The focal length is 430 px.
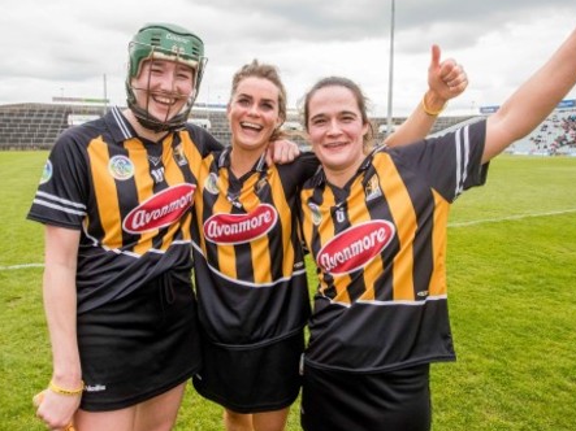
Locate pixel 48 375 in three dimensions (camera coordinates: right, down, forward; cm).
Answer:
(-209, 140, 384)

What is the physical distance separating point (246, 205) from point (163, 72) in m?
0.80

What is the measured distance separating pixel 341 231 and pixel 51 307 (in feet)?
4.41

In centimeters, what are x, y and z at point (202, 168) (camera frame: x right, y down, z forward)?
(-49, -27, 242)

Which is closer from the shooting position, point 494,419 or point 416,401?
point 416,401

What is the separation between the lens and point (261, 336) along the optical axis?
2336 mm

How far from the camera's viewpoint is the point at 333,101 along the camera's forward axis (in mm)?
2189

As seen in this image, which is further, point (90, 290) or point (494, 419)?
point (494, 419)

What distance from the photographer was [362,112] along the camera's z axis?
2296 mm

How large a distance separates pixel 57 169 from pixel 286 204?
113cm

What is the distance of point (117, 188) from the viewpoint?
2010 mm

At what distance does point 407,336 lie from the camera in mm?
2052

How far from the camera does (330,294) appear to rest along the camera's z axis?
2.19m

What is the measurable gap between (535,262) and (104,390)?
7.01 m

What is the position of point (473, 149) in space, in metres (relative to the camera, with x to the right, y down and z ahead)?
(0.89, -0.32, 2.03)

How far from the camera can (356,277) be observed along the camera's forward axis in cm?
208

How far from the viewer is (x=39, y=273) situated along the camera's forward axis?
6.40m

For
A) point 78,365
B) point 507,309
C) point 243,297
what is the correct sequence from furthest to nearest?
point 507,309 > point 243,297 > point 78,365

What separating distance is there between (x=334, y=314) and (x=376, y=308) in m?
0.22

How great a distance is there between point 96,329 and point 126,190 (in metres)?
0.67

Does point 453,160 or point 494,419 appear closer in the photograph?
point 453,160

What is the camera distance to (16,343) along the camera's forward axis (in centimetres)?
437

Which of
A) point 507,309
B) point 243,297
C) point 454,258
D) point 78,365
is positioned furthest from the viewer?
point 454,258
